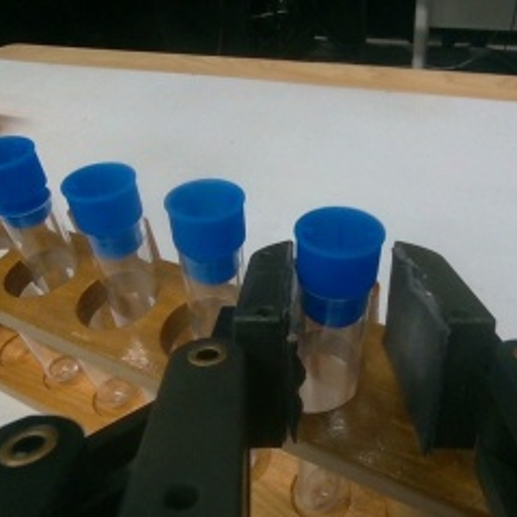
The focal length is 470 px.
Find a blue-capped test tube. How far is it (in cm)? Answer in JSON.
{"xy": [203, 203], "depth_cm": 9.7}
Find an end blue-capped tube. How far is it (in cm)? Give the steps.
Pixel: (339, 233)
Edge pixels: (340, 207), (340, 326)
Span in the image = 326 - 207 = 119 px
Physical span ≈ 2.1 cm
Depth = focal length · physical span / span in the image = 470 · 2.1 / 119 = 8.3 cm
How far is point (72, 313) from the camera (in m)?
0.126
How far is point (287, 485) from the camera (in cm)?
15.7
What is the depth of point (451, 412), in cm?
7.3
